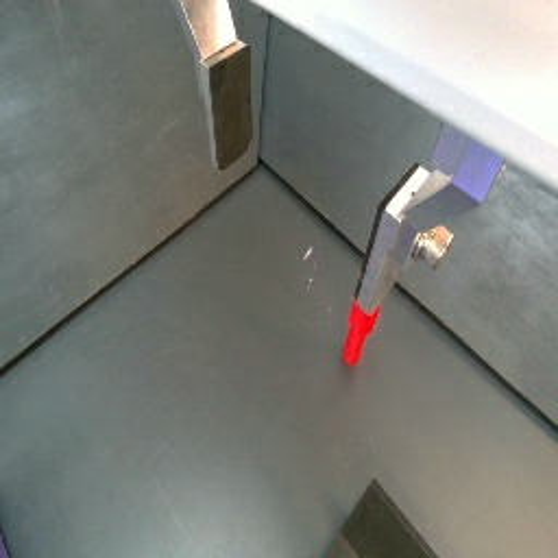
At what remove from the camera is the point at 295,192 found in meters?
0.42

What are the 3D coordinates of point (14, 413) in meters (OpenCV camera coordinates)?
(-0.222, 0.085, 0.291)

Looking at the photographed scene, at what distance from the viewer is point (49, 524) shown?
0.25 metres

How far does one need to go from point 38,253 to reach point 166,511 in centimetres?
21.1

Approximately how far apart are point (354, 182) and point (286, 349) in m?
0.16

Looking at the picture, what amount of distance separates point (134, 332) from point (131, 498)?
114 mm

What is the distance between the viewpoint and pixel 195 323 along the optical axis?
1.099 ft

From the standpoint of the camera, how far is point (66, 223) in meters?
0.33

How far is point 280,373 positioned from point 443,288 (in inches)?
6.62

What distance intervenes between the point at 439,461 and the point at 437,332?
0.311 ft

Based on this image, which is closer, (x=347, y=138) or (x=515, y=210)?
(x=515, y=210)

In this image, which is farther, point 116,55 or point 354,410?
point 116,55

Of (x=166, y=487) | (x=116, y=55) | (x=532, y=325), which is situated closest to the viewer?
(x=166, y=487)

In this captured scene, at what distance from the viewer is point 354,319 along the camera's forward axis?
274mm

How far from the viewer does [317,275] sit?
1.193ft

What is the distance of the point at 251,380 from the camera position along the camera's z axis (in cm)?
30.8

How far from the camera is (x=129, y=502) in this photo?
26.0 cm

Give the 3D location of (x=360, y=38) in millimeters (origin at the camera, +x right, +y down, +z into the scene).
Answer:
(20, -41, 76)

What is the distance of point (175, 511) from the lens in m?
0.26

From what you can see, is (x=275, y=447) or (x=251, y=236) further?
(x=251, y=236)

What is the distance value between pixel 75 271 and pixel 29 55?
0.15 metres

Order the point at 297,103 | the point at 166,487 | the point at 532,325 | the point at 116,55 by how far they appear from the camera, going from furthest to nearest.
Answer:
the point at 297,103 → the point at 116,55 → the point at 532,325 → the point at 166,487

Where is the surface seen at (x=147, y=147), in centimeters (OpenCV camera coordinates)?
(-13.3, -10.7, 36.2)
